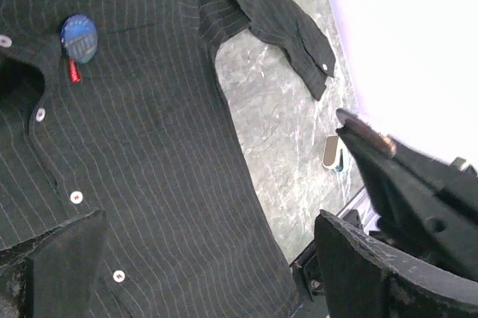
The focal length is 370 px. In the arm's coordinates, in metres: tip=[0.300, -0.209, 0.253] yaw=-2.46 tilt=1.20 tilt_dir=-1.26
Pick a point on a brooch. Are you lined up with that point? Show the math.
Brooch: at (79, 34)
Where the gripper would land, going straight down: (33, 224)
Offset right in the image ≈ 0.017 m
Offset up in the image ≈ 0.173 m
Image right, in the arm's axes = (cos(yaw), sin(yaw)) = (cos(-2.46), sin(-2.46)) = (-0.777, -0.630)
Image up, in the arm's axes = (-sin(yaw), cos(yaw)) = (0.630, -0.777)
Move = offset right × image right + offset up × image up = 0.017 × (-0.777, -0.630) + 0.173 × (0.630, -0.777) = (0.096, -0.145) m
Goal = tip + move = (0.300, -0.209) + (0.096, -0.145) = (0.396, -0.354) m
Length of the move = √(0.096² + (-0.145)²) = 0.174 m
Lined up (within 0.02 m)? 0.174 ≥ 0.02, so no
